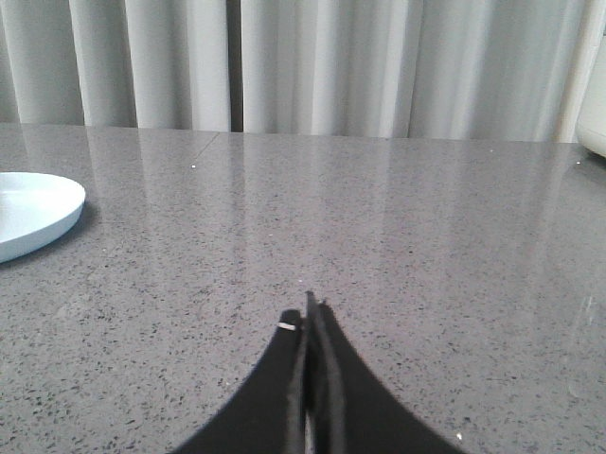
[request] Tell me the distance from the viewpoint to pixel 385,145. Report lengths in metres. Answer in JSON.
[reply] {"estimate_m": 0.724}
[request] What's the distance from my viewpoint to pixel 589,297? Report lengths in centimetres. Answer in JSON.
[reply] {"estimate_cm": 32.5}
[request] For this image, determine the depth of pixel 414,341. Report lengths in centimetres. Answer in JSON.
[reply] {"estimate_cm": 27.3}
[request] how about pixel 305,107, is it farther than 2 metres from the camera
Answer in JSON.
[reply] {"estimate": false}
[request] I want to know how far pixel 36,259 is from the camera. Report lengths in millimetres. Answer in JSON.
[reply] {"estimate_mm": 350}
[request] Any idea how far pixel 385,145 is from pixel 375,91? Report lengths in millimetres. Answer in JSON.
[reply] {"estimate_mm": 91}
